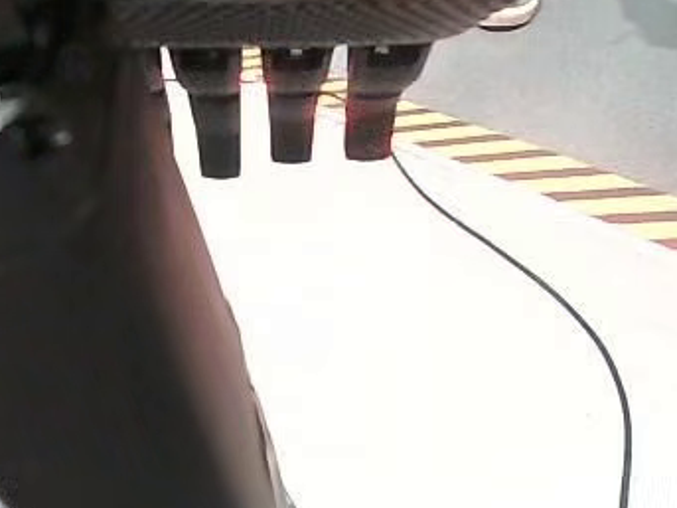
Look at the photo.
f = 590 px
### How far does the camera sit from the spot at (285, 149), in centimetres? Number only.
15.3

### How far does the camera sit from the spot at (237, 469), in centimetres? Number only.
8.4

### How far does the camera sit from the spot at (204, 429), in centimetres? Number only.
7.6

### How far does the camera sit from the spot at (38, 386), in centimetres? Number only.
5.8

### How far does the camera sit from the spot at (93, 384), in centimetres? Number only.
6.1

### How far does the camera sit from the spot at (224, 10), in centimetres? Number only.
5.9

